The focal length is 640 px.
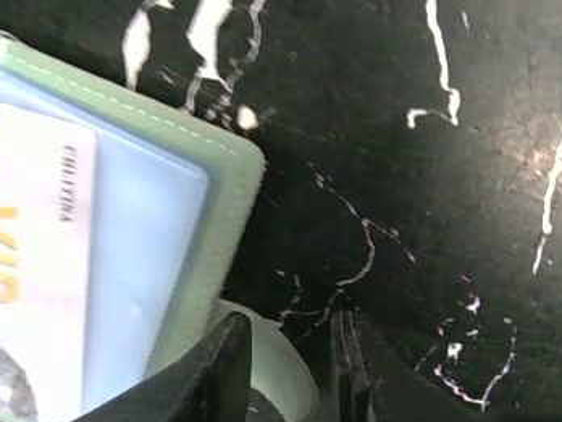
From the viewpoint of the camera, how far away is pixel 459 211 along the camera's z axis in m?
0.135

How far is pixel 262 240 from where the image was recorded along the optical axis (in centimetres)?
14.8

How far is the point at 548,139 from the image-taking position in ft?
0.412

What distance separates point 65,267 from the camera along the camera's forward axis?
0.149m

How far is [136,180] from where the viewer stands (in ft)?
0.452

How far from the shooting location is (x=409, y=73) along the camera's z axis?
4.97 inches

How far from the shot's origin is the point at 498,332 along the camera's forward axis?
0.475ft

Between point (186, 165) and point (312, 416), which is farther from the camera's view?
point (312, 416)

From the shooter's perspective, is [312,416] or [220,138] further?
[312,416]

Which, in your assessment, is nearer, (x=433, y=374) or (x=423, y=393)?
(x=423, y=393)

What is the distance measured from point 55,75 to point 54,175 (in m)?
0.021

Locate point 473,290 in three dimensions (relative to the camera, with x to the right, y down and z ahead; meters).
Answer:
(0.044, 0.018, 0.142)

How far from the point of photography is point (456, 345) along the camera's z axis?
148mm

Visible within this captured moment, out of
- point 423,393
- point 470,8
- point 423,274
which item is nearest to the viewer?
point 423,393

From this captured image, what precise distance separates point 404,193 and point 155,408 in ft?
0.240

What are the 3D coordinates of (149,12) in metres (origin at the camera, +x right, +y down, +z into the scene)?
(-0.026, -0.040, 0.132)

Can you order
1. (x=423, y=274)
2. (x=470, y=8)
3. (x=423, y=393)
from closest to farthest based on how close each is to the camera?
(x=423, y=393)
(x=470, y=8)
(x=423, y=274)

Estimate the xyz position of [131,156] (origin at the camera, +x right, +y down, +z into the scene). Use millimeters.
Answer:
(-31, -11, 136)

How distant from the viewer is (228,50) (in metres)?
0.132

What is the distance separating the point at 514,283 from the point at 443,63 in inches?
2.04

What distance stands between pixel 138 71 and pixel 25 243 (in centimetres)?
4.8

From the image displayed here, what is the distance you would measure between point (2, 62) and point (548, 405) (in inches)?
5.78

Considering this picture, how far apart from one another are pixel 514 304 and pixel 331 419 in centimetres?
5.8
